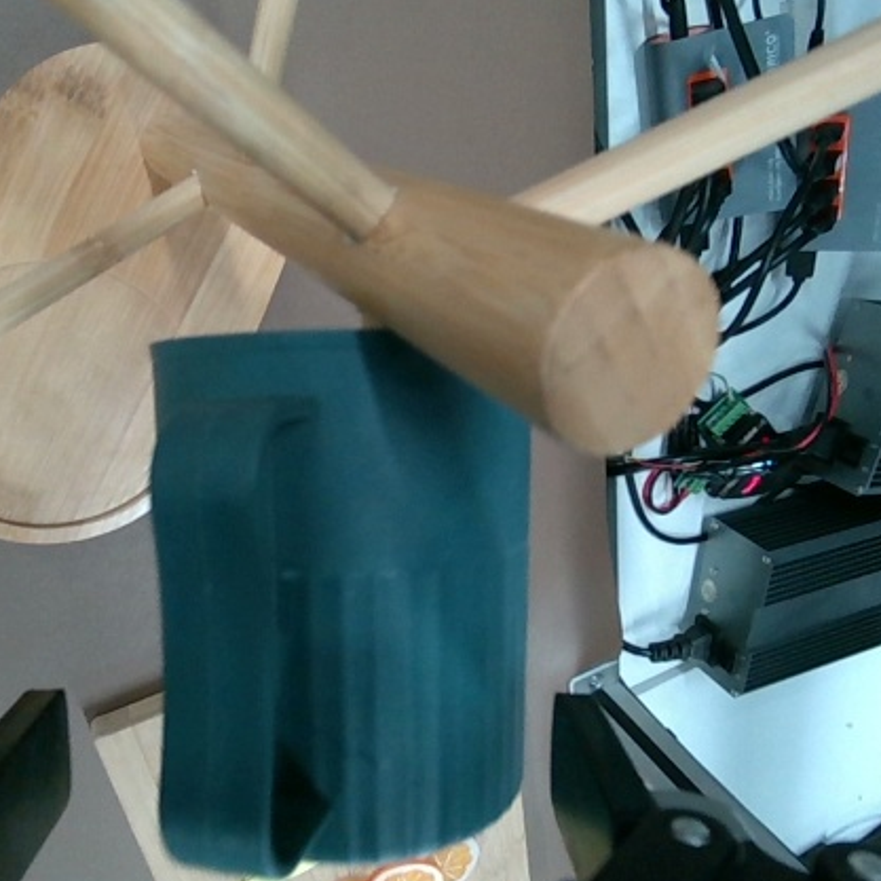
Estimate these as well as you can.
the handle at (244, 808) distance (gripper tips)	40 millimeters
